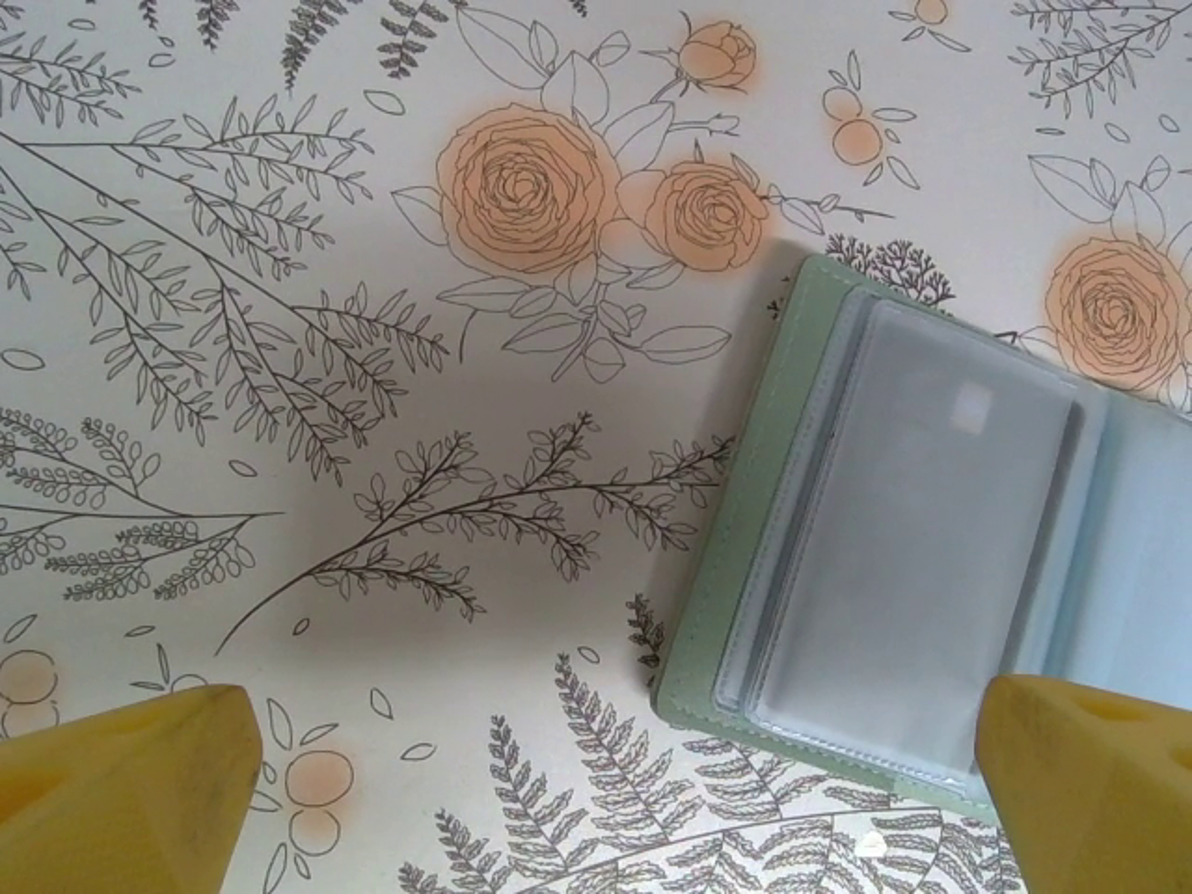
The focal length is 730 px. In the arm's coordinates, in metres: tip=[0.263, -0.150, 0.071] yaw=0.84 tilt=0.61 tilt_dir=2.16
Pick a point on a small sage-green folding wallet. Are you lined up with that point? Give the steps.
Small sage-green folding wallet: at (954, 513)
Spot straight below the gripper: (566, 650)
Offset right in the picture ≈ 0.082 m
Offset up in the picture ≈ 0.028 m
Picture right, in the arm's axes = (cos(yaw), sin(yaw)) = (cos(0.84), sin(0.84)) = (0.667, 0.745)
Picture up, in the arm's axes = (-sin(yaw), cos(yaw)) = (-0.745, 0.667)
Move = offset right × picture right + offset up × picture up = 0.082 × (0.667, 0.745) + 0.028 × (-0.745, 0.667) = (0.034, 0.080) m
New position = tip + move = (0.263, -0.150) + (0.034, 0.080) = (0.297, -0.070) m
Length of the move = √(0.034² + 0.080²) = 0.087 m
Lined up (within 0.02 m)? 0.087 ≥ 0.02, so no
